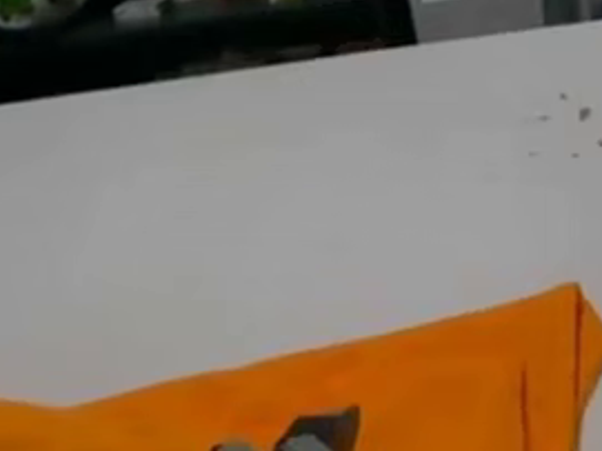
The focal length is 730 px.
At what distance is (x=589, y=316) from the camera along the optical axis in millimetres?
357

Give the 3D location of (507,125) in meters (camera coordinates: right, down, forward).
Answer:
(0.153, -0.075, 0.528)

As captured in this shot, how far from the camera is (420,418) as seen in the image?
335mm

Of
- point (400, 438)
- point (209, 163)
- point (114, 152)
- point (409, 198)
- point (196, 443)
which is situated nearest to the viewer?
point (400, 438)

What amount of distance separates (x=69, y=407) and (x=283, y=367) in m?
0.12

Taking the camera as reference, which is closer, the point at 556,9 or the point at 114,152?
the point at 114,152

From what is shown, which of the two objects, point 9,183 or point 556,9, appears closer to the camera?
point 9,183

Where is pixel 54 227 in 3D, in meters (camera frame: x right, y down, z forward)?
(-0.180, 0.003, 0.604)

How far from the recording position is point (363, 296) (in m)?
0.43

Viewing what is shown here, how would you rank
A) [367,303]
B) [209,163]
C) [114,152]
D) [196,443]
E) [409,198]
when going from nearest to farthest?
[196,443]
[367,303]
[409,198]
[209,163]
[114,152]

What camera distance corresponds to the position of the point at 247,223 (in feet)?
1.74

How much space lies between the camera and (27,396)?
0.46 metres

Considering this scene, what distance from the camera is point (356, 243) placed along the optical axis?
475 mm

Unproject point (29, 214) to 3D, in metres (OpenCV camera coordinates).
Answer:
(-0.206, -0.008, 0.633)

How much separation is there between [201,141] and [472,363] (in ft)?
1.18

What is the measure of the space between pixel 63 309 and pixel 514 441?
0.32m

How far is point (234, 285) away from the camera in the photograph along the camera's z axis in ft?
1.58

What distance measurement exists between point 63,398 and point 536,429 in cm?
27.1

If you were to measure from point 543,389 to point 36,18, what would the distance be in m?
1.93

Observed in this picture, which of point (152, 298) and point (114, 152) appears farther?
point (114, 152)

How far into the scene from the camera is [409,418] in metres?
0.34

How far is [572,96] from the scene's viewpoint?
531 millimetres

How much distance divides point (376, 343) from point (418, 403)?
5.5 cm
